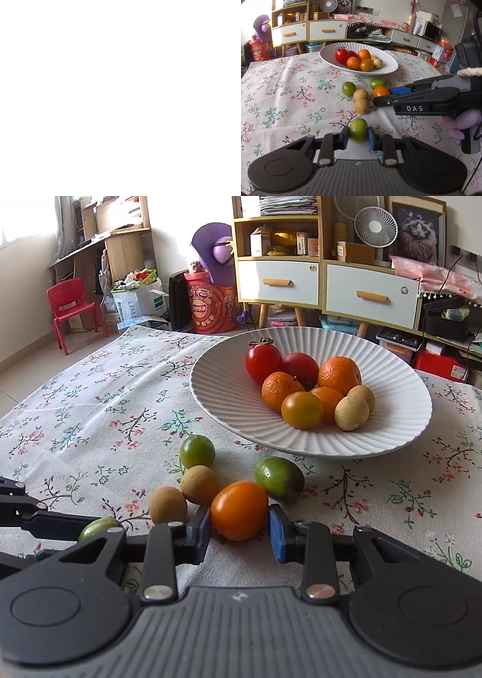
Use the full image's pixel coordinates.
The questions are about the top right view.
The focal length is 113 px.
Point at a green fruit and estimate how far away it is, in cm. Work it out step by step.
Location: (358, 132)
Edge pixels: (358, 118), (358, 143)
Apparent span = 143 − 118 = 25 px
Physical span ≈ 3.3 cm
Depth = focal length × physical span ÷ apparent span = 113 × 3.3 ÷ 25 = 14.9 cm
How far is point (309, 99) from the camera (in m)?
0.199
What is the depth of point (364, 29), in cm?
95.5
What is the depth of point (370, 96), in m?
0.223
